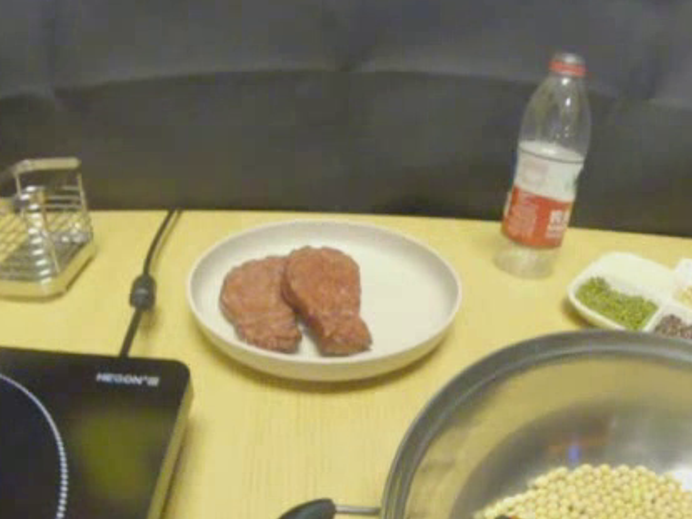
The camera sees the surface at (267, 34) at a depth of 49.3cm.
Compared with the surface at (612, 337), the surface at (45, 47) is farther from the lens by 20.6cm.
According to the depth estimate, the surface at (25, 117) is 50.4cm from the camera.
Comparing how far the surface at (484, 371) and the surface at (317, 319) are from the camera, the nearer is the surface at (484, 371).
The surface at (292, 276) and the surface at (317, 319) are 5.5cm apart.
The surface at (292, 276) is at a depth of 40.5cm.
